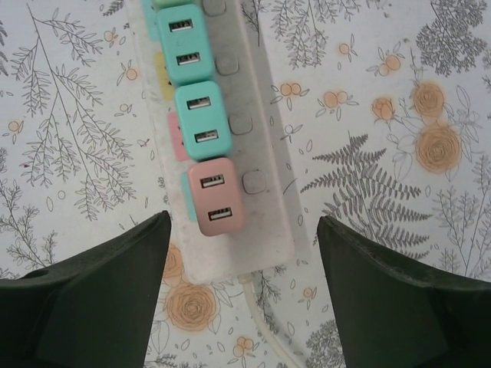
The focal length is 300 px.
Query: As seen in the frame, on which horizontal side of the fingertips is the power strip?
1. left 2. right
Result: 2
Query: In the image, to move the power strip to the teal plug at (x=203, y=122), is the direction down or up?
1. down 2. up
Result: 2
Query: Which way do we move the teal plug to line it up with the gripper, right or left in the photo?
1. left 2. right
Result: 2
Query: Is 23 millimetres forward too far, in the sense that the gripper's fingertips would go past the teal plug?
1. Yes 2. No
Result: 2
